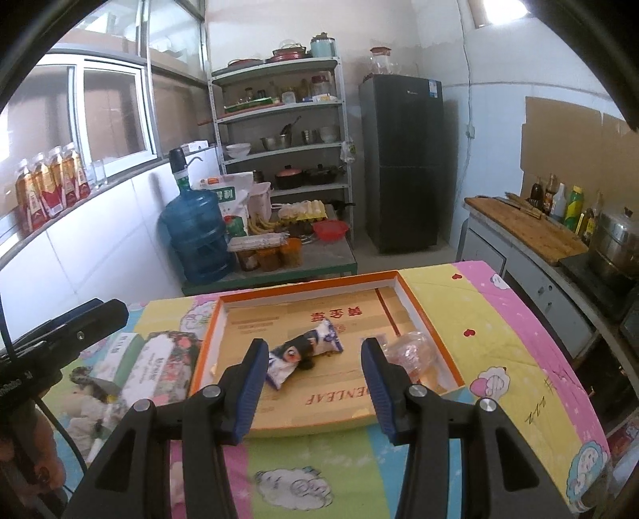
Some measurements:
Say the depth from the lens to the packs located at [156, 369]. Roughly 233 millimetres.
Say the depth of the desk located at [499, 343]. Roughly 270 millimetres.
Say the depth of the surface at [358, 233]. Roughly 2411 millimetres.
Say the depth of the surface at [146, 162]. Roughly 841 millimetres.
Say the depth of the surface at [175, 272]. Roughly 988 millimetres.
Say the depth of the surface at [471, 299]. Roughly 353 millimetres.
